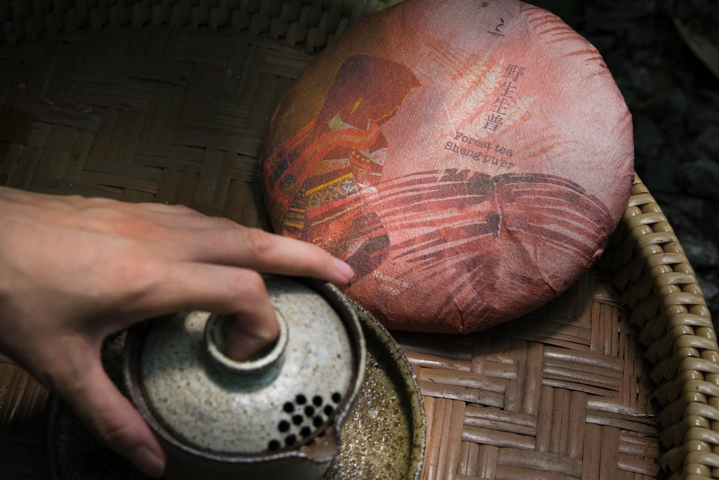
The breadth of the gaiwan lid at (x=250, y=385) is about 90 mm.
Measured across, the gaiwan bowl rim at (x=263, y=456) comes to 86 mm.
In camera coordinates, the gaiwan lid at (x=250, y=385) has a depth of 387 mm.
